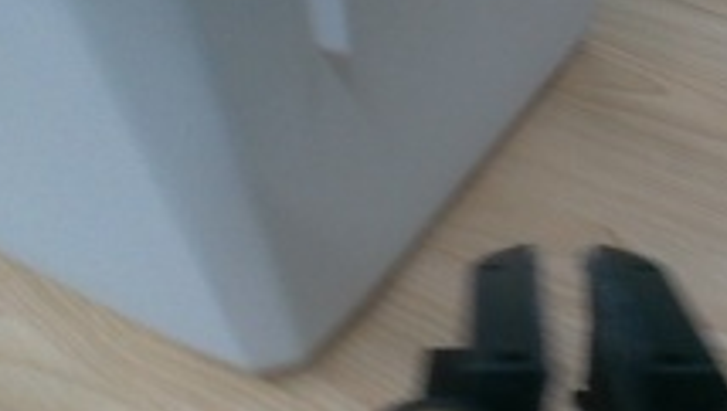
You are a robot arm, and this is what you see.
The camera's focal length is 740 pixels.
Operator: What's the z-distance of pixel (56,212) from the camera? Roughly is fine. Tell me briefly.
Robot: 147 mm from the camera.
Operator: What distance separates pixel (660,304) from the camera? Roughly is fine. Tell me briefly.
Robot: 87 mm, roughly.
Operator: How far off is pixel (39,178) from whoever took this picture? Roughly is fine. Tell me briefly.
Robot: Somewhere near 140 mm.
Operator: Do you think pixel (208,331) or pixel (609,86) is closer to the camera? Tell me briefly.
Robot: Closer: pixel (208,331)
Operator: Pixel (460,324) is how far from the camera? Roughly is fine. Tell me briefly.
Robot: Around 159 mm.
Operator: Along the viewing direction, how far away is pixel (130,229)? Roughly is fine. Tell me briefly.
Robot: Close to 132 mm.
